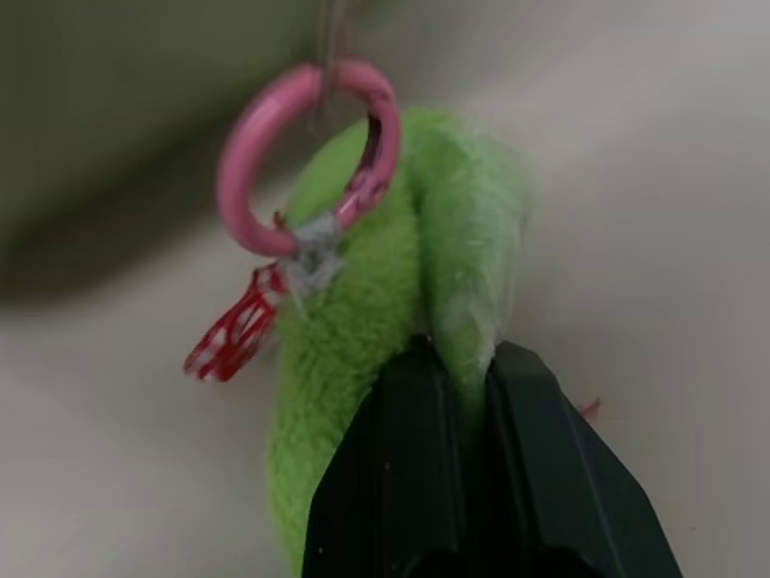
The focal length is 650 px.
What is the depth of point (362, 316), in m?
0.085
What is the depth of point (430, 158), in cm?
9.4
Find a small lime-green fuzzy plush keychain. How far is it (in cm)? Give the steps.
Position in the image: (426, 261)
Edges: (271, 503), (494, 141)
Size in the image = sqrt((494 - 271)^2 + (503 - 141)^2) = 425 px
True size ≈ 5.9 cm
Depth = focal length * true size / size in the image = 650 * 5.9 / 425 = 9.0 cm
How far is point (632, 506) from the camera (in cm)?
6.4
